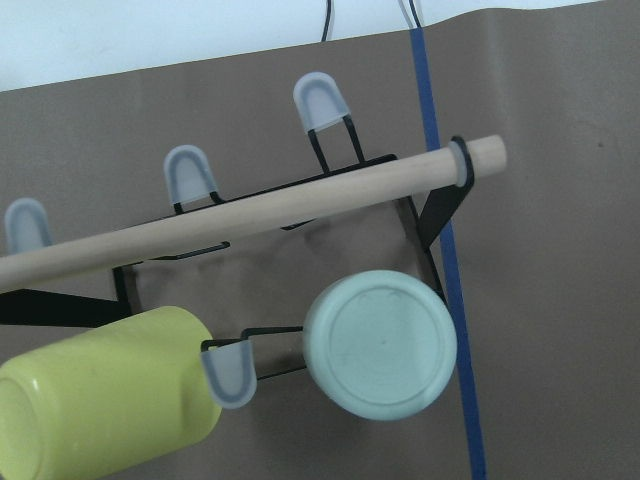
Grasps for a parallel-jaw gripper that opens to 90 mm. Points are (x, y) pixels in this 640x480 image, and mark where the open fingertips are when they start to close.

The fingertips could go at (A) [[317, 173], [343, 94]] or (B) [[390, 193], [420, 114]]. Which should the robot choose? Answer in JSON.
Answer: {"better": "A", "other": "misses"}

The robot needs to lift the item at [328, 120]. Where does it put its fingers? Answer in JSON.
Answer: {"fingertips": [[285, 143], [370, 115]]}

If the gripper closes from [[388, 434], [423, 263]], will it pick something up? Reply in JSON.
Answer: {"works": true}

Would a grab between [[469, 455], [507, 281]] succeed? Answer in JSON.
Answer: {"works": false, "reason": "misses"}

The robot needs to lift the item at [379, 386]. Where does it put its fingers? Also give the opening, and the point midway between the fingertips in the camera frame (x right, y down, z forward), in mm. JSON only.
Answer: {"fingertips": [[293, 367], [469, 312]], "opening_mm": 81, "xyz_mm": [27, 43, 205]}

